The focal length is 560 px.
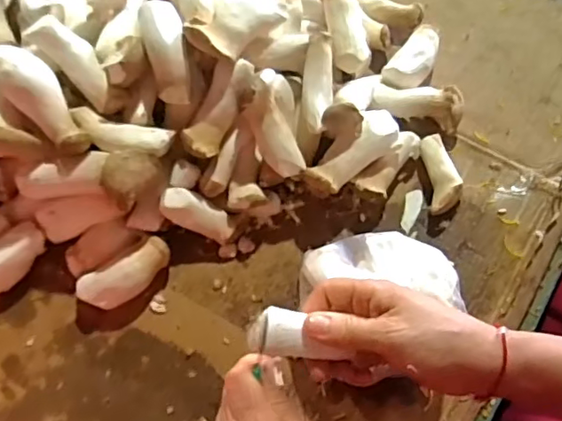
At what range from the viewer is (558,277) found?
0.58m

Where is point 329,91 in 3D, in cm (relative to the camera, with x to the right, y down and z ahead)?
(5.5, -12.4, 58.9)

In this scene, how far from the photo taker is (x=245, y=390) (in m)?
0.37

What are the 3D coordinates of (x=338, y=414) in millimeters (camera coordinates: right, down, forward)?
(59, 195, 545)

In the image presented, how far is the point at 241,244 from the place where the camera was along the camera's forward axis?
0.63 metres

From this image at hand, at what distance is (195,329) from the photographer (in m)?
0.59

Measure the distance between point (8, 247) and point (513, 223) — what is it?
0.51 metres

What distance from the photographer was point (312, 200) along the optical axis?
63.0 cm

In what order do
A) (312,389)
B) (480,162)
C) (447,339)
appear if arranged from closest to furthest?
(447,339)
(312,389)
(480,162)

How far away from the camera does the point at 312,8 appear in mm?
654

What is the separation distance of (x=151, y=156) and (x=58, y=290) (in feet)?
0.60

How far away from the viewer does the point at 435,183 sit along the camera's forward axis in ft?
1.95

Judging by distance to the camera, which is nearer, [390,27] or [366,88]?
[366,88]

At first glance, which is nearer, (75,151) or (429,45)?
(75,151)

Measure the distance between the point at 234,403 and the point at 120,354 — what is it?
25.9 centimetres

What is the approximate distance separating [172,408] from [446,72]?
1.595 ft

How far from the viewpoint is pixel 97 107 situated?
577mm

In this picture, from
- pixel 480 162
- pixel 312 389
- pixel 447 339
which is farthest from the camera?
pixel 480 162

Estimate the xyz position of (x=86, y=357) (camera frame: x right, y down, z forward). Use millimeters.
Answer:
(-180, 142, 602)

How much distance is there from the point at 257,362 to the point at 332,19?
38.3 cm

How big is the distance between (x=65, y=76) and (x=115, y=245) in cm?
17.0

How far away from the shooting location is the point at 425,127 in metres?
0.65

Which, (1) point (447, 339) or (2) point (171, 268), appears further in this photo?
(2) point (171, 268)
